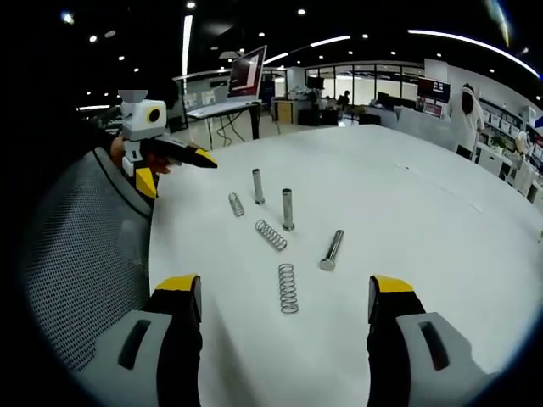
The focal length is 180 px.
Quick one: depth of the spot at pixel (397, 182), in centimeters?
33.9 centimeters
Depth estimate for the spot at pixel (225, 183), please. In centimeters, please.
37.6 centimeters
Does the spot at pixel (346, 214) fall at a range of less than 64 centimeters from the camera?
yes
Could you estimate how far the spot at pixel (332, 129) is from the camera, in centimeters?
81.1 centimeters
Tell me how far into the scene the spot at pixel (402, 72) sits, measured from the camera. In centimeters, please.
311.8 centimeters
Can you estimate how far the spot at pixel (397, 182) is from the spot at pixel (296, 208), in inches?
9.8 inches
